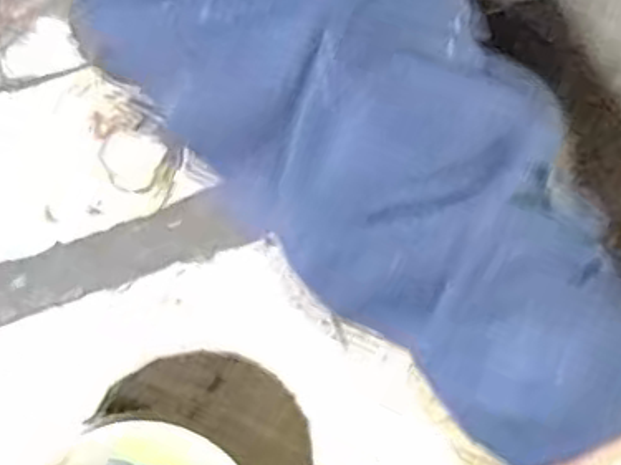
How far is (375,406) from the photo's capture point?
1.296 metres

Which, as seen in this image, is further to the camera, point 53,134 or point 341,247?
point 53,134

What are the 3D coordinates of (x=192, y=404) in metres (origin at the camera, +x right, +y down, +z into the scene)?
(-0.152, 0.221, 1.252)

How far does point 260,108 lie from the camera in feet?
1.046

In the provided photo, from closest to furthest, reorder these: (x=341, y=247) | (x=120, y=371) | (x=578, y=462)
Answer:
(x=578, y=462), (x=341, y=247), (x=120, y=371)

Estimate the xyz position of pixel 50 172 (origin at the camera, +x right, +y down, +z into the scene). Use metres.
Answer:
(-0.356, -0.081, 1.300)

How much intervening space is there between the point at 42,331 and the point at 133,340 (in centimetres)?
12.8

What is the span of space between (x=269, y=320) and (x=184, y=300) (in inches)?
4.59

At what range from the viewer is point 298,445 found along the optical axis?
4.172 feet

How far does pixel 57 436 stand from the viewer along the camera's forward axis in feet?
4.216

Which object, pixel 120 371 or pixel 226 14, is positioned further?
pixel 120 371

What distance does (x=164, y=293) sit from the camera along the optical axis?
4.251 ft

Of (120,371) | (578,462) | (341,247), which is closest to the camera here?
(578,462)

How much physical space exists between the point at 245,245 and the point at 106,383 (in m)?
0.262

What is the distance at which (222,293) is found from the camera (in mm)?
1310

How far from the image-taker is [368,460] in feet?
4.196

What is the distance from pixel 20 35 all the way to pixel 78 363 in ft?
1.565

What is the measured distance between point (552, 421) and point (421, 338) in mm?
45

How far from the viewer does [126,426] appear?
0.988 meters

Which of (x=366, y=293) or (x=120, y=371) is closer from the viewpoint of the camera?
(x=366, y=293)

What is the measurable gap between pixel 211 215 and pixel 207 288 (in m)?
0.103

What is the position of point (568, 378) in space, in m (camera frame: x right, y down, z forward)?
(0.075, 0.043, 0.299)

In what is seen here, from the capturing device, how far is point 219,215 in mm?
1333
